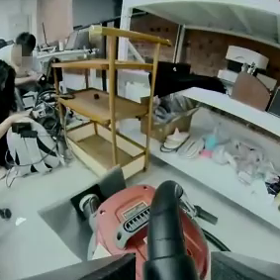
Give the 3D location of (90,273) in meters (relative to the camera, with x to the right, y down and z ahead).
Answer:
(-0.028, 0.062, 0.055)

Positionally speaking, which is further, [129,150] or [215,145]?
[129,150]

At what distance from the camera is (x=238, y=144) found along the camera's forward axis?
3.088 ft

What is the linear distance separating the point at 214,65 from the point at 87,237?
136.4cm

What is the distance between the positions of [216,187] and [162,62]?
74.8 cm

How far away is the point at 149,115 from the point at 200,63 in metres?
0.79

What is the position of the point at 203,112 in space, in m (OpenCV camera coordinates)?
(0.539, -0.262, 1.260)

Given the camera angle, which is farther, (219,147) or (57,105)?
(57,105)

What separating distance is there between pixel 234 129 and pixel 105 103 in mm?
974

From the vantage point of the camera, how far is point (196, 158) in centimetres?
87.2

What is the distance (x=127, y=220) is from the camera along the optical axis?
0.24 meters

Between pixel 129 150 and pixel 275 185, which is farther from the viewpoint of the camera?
pixel 129 150

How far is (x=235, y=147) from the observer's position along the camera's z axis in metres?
0.94

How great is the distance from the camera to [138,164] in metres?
0.93

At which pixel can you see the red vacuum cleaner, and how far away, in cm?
(115,219), 27.9 cm

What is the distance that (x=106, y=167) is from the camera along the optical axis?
2.703 ft

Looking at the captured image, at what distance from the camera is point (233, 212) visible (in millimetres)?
701

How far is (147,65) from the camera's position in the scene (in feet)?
2.21
